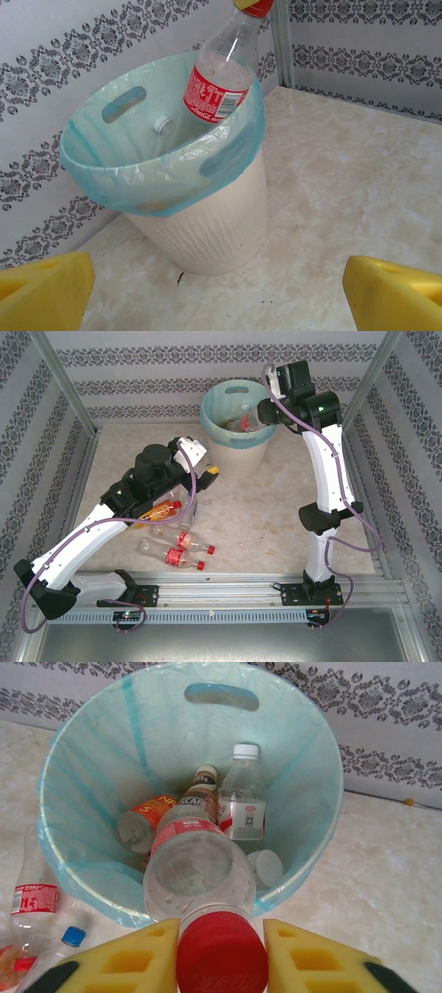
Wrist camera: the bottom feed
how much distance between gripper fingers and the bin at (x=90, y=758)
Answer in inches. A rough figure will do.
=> ~10 inches.
